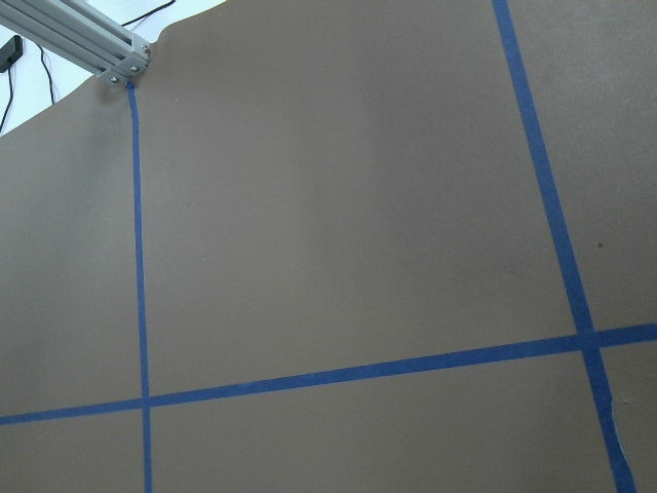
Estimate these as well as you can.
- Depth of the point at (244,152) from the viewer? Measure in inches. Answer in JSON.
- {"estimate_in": 18.1}
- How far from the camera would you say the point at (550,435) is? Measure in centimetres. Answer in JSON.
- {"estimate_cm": 29.6}
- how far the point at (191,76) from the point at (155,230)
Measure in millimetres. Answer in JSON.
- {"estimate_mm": 172}
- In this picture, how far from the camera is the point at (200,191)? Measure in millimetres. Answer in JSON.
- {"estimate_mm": 478}
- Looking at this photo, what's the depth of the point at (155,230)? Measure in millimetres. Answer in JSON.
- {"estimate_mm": 501}
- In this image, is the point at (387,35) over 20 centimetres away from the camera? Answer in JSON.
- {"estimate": true}
